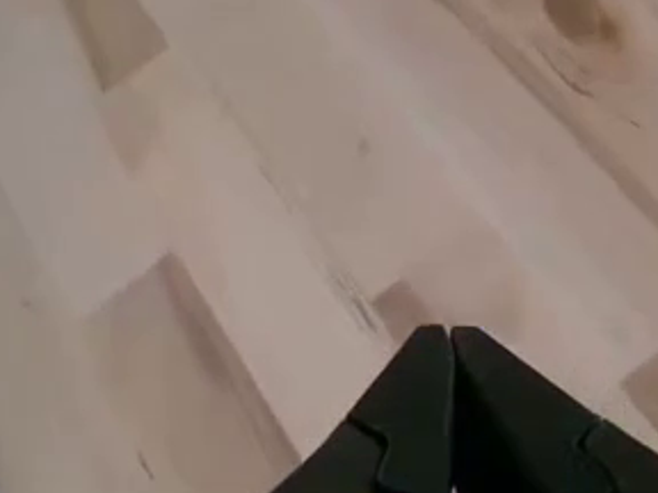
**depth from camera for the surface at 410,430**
Approx. 7.2 centimeters.

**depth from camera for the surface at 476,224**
Approx. 22.7 centimeters.

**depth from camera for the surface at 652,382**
Approx. 19.9 centimeters.

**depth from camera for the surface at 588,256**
Approx. 21.4 centimeters.

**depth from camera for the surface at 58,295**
Approx. 26.6 centimeters.

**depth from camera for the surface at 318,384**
Approx. 22.8 centimeters.

